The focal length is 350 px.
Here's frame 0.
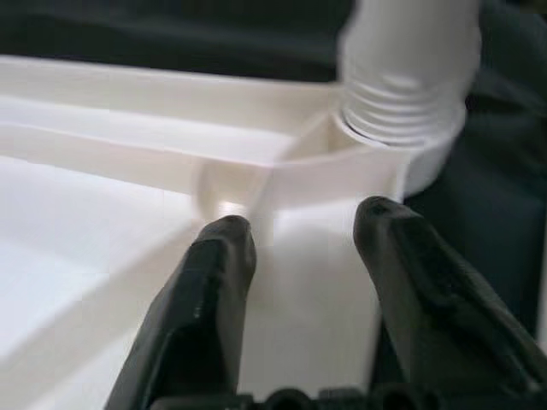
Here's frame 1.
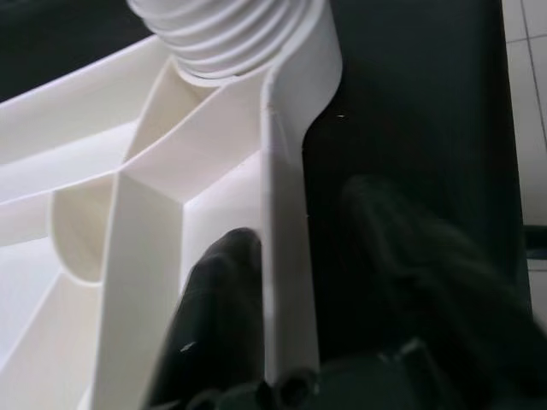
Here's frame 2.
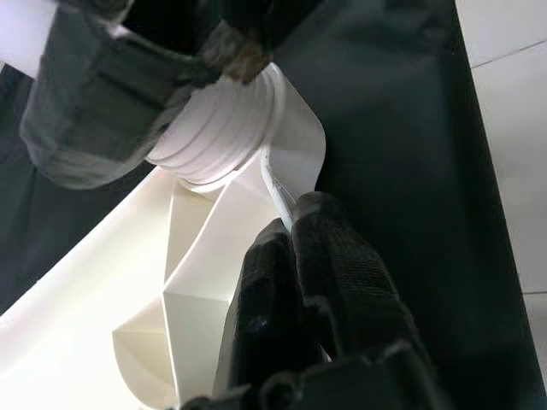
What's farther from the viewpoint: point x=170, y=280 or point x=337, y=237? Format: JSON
{"estimate": "point x=170, y=280"}
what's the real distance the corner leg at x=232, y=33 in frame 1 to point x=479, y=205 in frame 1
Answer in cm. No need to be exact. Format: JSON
{"estimate_cm": 9}
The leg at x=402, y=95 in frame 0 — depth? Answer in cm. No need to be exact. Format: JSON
{"estimate_cm": 15}
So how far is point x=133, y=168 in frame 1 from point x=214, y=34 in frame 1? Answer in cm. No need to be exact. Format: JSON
{"estimate_cm": 7}
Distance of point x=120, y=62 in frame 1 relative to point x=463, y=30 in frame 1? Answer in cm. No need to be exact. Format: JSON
{"estimate_cm": 14}
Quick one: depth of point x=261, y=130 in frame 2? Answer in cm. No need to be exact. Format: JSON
{"estimate_cm": 10}
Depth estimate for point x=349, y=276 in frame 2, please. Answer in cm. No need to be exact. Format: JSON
{"estimate_cm": 6}
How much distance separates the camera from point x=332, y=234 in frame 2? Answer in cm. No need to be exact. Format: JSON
{"estimate_cm": 7}
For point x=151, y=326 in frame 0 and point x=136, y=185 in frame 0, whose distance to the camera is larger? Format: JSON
{"estimate": "point x=136, y=185 in frame 0"}
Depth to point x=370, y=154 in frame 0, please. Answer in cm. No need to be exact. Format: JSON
{"estimate_cm": 17}
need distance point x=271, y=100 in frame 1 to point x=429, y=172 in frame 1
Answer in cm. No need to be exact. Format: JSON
{"estimate_cm": 6}
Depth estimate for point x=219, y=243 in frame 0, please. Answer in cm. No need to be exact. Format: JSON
{"estimate_cm": 8}
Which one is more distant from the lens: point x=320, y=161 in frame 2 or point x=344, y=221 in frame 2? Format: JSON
{"estimate": "point x=320, y=161 in frame 2"}
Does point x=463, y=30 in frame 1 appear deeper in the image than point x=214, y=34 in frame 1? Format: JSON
{"estimate": true}
